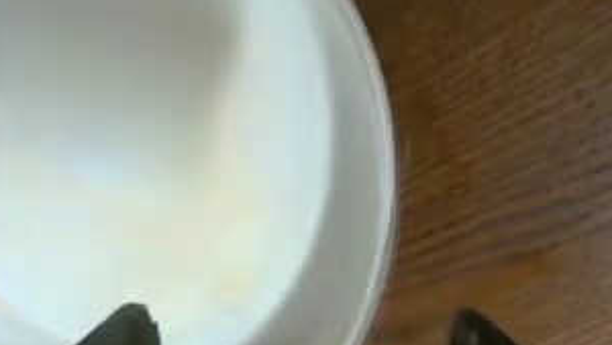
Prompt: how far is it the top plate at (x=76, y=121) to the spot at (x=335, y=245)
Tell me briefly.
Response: Around 9.2 cm.

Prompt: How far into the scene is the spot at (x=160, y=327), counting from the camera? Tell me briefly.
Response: Roughly 22.0 cm from the viewpoint.

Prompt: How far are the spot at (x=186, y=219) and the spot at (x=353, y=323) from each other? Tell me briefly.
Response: Somewhere around 6.3 cm.

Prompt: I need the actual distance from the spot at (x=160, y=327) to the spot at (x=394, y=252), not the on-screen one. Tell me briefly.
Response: 7.9 cm or so.

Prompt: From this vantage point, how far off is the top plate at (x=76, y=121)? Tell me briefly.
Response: 21.1 cm.

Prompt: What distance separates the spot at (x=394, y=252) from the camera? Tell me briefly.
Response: 20.9 cm.

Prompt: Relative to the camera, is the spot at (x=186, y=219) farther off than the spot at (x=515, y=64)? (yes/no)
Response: Yes.

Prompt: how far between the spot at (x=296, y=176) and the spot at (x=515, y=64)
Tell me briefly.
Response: Estimated: 7.1 cm.

